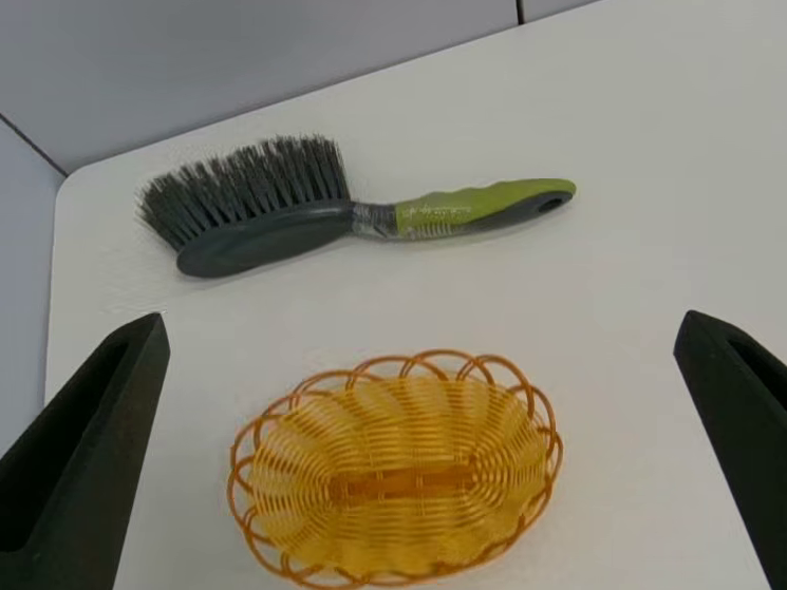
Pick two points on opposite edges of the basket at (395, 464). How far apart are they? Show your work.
Real size ≈ 18.4 cm
Opposite edges: (233, 515), (555, 427)
Size in the image = √((555 − 233)² + (515 − 427)²) = 334 px
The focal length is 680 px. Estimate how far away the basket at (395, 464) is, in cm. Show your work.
Distance from the camera = focal length × real size ÷ size in the image = 680 × 18.4 ÷ 334 = 37.5 cm
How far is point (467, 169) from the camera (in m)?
0.495
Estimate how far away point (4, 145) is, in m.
0.537
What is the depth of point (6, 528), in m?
0.081
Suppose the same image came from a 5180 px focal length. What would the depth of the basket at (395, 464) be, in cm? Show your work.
Distance from the camera = focal length × real size ÷ size in the image = 5180 × 18.4 ÷ 334 = 285.4 cm
